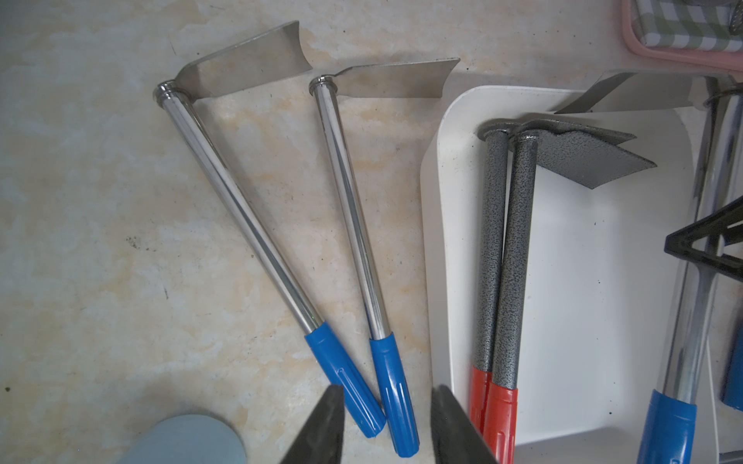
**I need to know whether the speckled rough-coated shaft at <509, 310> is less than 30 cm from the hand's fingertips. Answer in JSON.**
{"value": true}

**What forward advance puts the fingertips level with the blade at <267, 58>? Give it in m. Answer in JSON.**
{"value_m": 0.217}

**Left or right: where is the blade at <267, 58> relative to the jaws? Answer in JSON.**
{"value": "left"}

